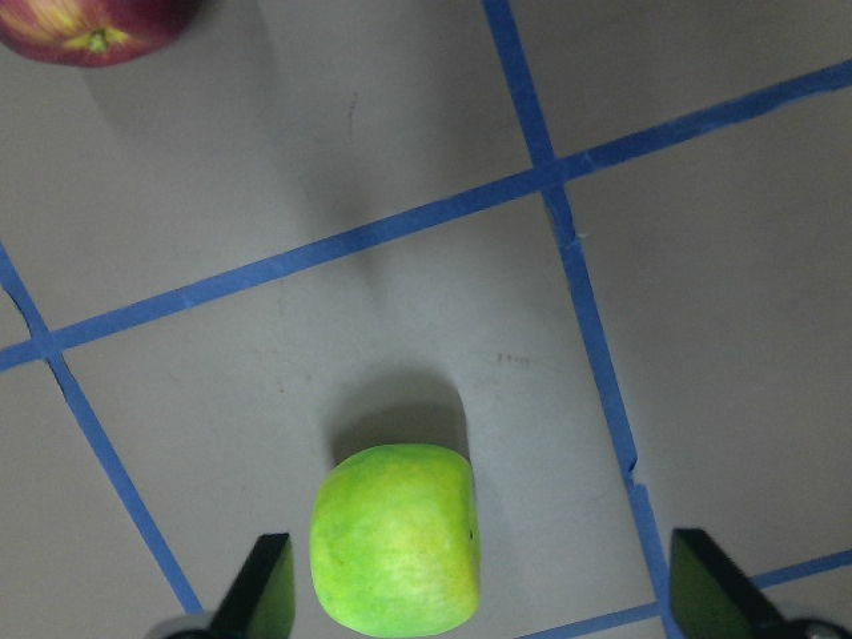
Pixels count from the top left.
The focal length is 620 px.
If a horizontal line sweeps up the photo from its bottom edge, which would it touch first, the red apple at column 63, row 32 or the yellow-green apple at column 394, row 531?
The yellow-green apple
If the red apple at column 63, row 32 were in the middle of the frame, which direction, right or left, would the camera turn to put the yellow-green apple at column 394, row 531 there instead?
Right
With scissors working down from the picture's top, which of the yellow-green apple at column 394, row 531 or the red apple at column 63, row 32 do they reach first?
The red apple
